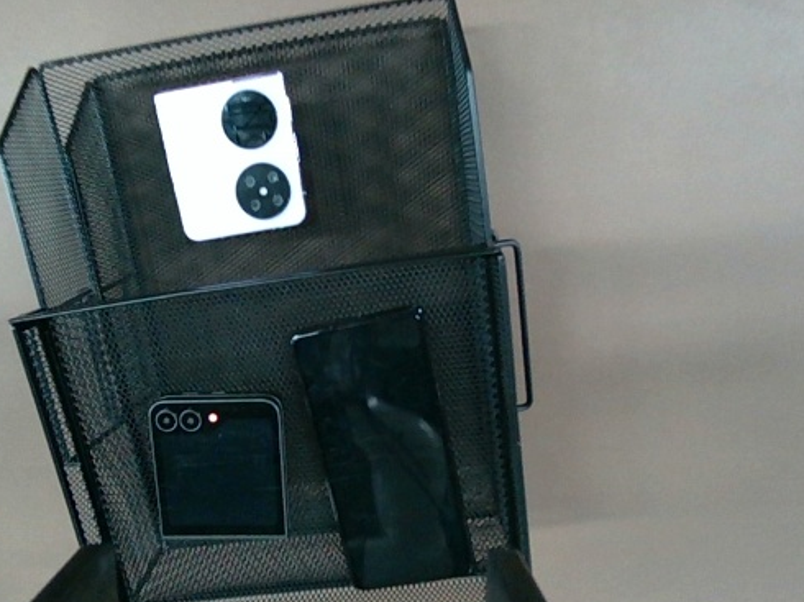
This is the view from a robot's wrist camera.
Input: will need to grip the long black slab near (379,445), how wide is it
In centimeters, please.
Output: 6.5cm.
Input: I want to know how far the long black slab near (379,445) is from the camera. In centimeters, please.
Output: 34.0cm.
